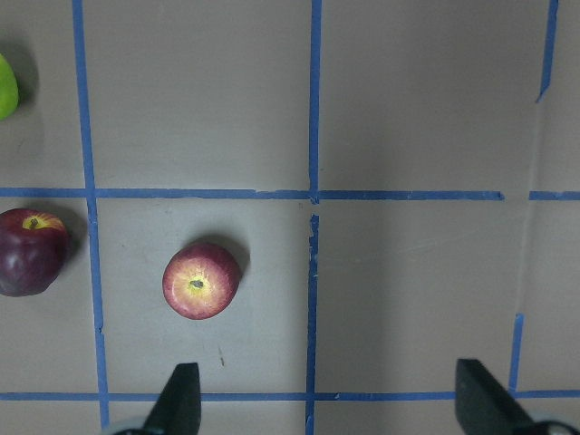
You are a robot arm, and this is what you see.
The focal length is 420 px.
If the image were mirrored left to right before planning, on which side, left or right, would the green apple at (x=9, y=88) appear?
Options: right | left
right
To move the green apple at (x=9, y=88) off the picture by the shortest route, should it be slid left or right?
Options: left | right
left
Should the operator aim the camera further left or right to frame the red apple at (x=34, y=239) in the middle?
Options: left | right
left
